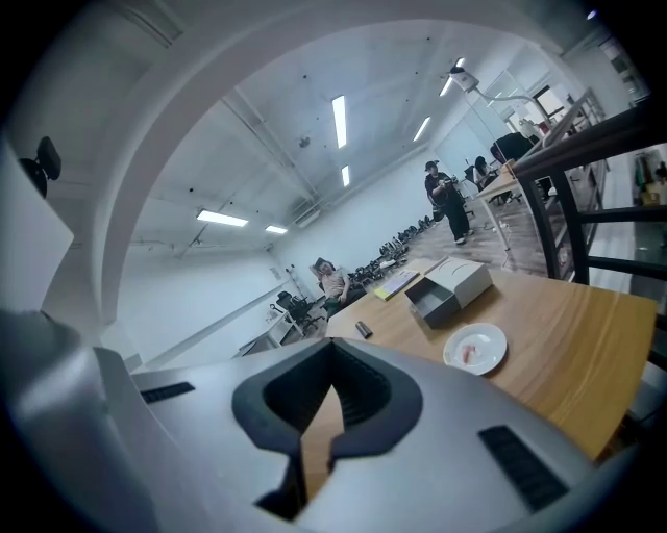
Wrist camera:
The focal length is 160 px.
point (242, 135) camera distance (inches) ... 68.2
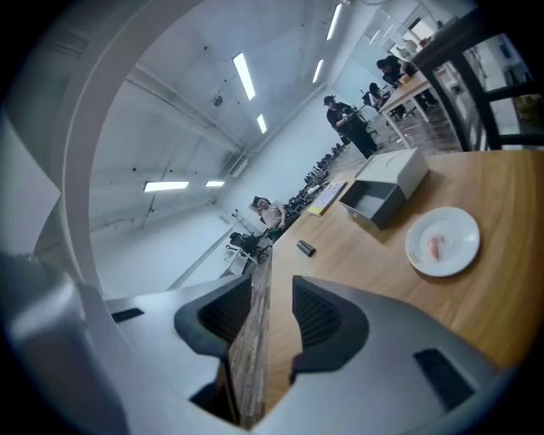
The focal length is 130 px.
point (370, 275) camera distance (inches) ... 9.7
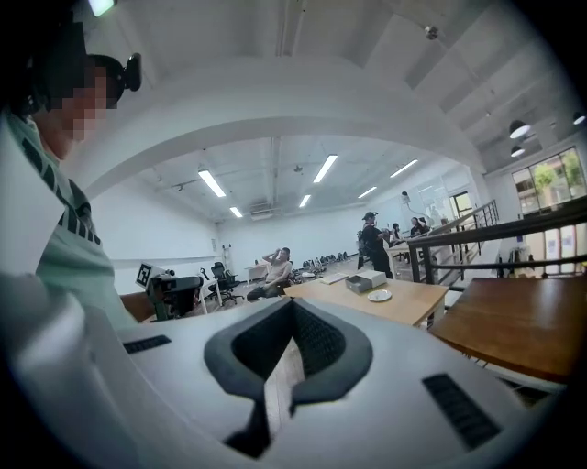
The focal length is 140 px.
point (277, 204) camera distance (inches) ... 236.5
